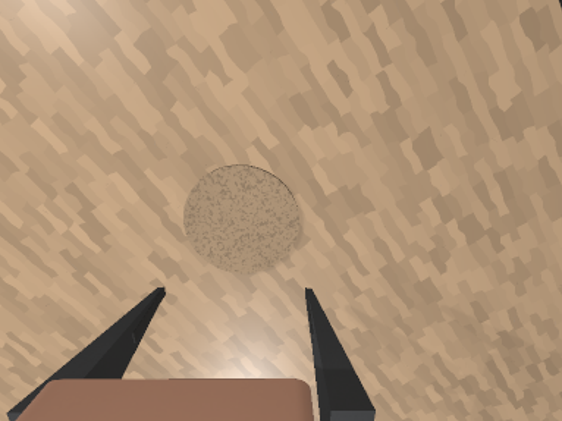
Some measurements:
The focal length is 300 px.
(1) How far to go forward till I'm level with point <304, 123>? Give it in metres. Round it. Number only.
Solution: 0.11
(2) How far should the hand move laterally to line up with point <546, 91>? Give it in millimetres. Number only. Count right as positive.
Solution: 217
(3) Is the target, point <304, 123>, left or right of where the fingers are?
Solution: right
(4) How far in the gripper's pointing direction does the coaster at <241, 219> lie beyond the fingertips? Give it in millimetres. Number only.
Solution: 104
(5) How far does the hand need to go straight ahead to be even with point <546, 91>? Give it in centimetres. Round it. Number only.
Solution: 11
